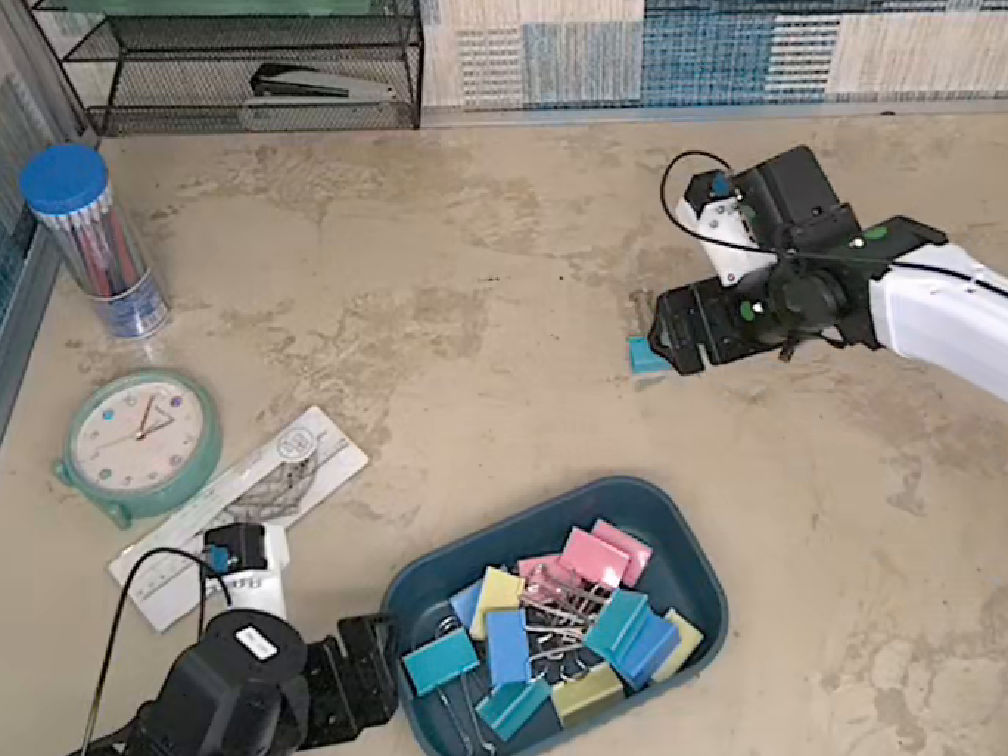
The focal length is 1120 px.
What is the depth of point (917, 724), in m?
0.84
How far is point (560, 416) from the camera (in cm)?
99.7
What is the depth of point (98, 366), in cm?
103.7
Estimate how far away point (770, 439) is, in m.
0.99
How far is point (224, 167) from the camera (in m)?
1.19
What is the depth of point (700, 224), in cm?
88.6
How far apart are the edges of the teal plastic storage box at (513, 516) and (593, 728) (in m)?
0.16
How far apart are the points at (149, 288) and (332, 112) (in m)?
0.24
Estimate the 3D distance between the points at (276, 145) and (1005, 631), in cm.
84.1
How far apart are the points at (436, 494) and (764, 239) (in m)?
0.37
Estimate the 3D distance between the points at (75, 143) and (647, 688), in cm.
85.0
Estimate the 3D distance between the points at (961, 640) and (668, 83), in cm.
63.6
